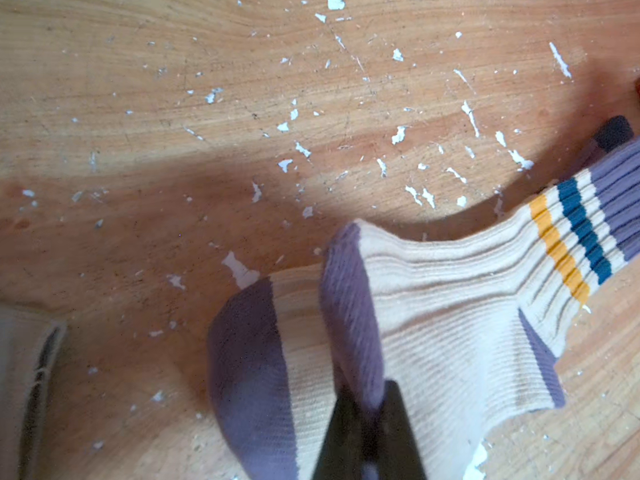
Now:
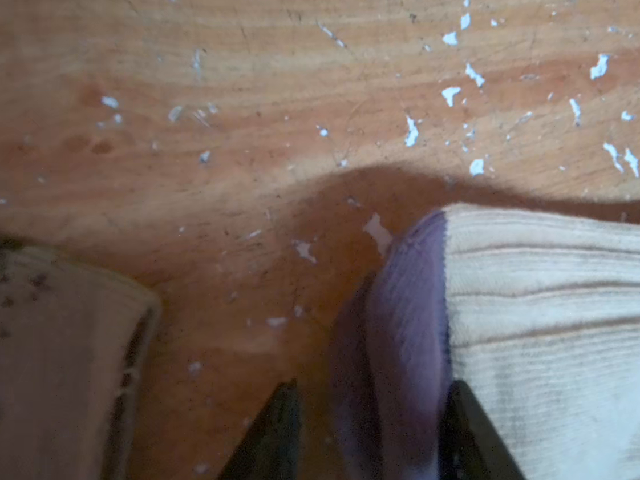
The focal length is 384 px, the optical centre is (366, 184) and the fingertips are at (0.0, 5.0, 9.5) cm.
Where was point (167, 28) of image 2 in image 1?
[71, 140]
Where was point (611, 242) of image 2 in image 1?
[428, 256]
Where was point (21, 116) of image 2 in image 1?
out of view
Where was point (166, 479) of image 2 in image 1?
[70, 455]
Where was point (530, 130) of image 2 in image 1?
[347, 183]
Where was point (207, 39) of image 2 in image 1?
[100, 144]
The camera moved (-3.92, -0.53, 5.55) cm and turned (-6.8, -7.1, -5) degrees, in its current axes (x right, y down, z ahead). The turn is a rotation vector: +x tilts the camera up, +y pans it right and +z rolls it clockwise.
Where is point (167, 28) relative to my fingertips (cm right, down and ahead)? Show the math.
In image 1: (71, 140)
Lens distortion: small, but non-square pixels can throw off triangulation
Depth by eye ≈ 9.4 cm
Right of the camera ≈ -4.9 cm
Down from the camera ≈ -3.6 cm
Offset = (right, down, depth) − fingertips = (-4.9, -3.6, 9.4) − (0.0, 5.0, 9.5) = (-4.9, -8.6, -0.1) cm
Between the fingers? no
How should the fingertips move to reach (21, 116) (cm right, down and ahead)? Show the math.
In image 1: out of view, so can't triangulate
Depth by eye ≈ 8.4 cm
Right of the camera = (x − centre x) × depth / focal length = (21 − 366) × 8.4 / 384 = -7.5 cm
Down from the camera = (y − centre y) × depth / focal length = (116 − 184) × 8.4 / 384 = -1.5 cm
Offset = (right, down, depth) − fingertips = (-7.5, -1.5, 8.4) − (0.0, 5.0, 9.5) = (-7.5, -6.5, -1.1) cm
Between the fingers? no
